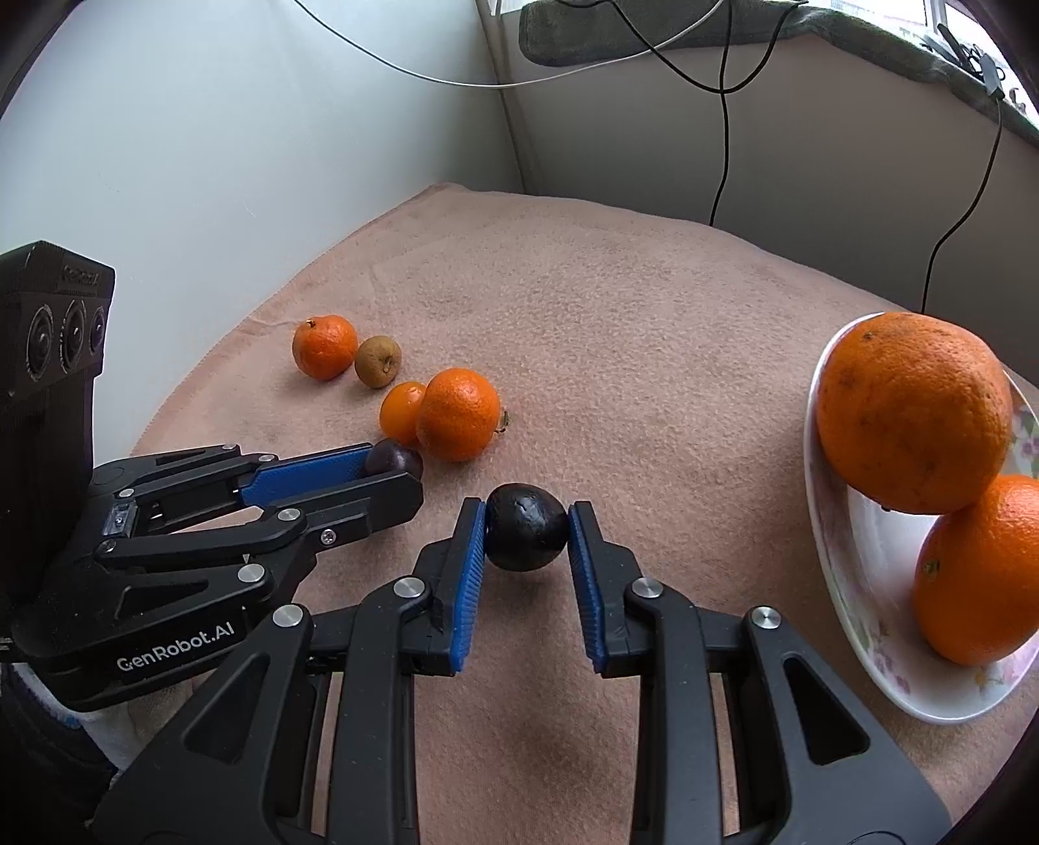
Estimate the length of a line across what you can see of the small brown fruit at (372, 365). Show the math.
Actual size ~ 2.7 cm
Edge pixels: (359, 379), (396, 342)
Size in pixels = sqrt((396 - 359)**2 + (379 - 342)**2) = 52 px
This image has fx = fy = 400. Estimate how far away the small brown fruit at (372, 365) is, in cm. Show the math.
Distance from the camera = focal length * actual size / size in pixels = 400 * 2.7 / 52 = 20.8 cm
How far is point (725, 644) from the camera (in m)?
0.06
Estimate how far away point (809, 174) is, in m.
0.24
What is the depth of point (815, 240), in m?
0.28
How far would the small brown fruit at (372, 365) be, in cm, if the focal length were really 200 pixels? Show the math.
Distance from the camera = focal length * actual size / size in pixels = 200 * 2.7 / 52 = 10.4 cm
